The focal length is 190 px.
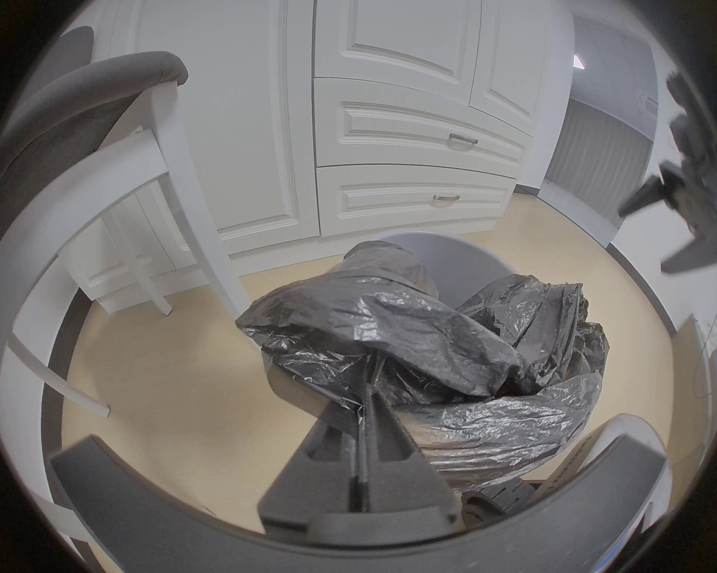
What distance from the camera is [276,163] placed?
0.335m

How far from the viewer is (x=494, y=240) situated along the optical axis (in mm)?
719

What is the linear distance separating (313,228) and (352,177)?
158 millimetres

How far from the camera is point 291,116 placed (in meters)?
0.279

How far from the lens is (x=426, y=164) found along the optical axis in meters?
0.444

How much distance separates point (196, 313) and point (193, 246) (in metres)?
0.381

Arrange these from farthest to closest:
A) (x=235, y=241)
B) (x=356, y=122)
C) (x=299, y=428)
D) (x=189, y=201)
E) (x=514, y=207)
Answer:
(x=514, y=207), (x=235, y=241), (x=356, y=122), (x=299, y=428), (x=189, y=201)

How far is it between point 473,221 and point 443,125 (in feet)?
1.383

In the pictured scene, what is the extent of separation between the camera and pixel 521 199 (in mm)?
1293

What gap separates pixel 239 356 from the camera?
0.349 metres

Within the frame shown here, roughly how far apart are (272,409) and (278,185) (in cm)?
44.1

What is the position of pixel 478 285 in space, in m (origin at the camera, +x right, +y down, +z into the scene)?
(0.166, -0.001, 0.243)

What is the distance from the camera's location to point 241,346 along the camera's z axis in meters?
0.365

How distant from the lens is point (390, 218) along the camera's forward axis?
54.0 centimetres

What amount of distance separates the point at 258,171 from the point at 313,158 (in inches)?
4.57

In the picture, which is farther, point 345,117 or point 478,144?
point 478,144

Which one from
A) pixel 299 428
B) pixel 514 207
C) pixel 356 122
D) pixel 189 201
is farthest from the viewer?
pixel 514 207

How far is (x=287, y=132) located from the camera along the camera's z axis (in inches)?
11.77

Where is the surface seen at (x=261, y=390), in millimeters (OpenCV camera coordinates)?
(-179, 191, 311)

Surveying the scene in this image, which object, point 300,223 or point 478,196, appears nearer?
point 300,223

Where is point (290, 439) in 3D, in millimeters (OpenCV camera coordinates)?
(-112, 253, 258)

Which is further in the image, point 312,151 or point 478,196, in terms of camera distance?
point 478,196

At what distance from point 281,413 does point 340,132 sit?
54.9 centimetres
